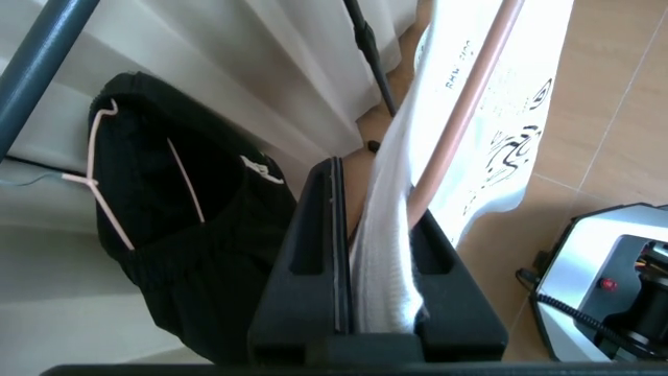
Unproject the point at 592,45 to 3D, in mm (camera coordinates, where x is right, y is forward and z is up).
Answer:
(963, 1241, 523)

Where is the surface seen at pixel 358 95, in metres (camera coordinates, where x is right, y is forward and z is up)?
(0.101, 1.290, 0.347)

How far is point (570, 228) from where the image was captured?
914 millimetres

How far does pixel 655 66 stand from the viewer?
3.797 feet

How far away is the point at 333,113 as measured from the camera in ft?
3.730

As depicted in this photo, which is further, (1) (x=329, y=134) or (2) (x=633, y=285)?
(1) (x=329, y=134)

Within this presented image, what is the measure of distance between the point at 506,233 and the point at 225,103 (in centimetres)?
101.9

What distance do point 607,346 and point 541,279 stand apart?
0.208 m

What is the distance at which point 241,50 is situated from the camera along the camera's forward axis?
0.736m

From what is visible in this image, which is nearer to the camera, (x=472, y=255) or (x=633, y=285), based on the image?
(x=633, y=285)

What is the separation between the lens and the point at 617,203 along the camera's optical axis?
3.602ft

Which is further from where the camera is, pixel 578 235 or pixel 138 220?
pixel 578 235

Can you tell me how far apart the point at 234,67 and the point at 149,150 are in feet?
1.476

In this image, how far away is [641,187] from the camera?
1088mm

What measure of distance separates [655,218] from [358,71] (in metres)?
0.922

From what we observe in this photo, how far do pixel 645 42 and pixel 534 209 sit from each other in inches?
27.86

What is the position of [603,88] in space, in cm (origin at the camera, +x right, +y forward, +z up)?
(96.9, 119.6, 35.1)

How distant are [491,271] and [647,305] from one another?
1.353ft

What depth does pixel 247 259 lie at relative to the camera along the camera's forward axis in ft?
1.245

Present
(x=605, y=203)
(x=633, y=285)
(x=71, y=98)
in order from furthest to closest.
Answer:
(x=605, y=203), (x=633, y=285), (x=71, y=98)

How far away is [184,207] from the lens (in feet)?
1.315

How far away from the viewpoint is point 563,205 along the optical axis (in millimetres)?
1151

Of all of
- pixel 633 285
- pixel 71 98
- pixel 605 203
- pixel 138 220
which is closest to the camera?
pixel 138 220
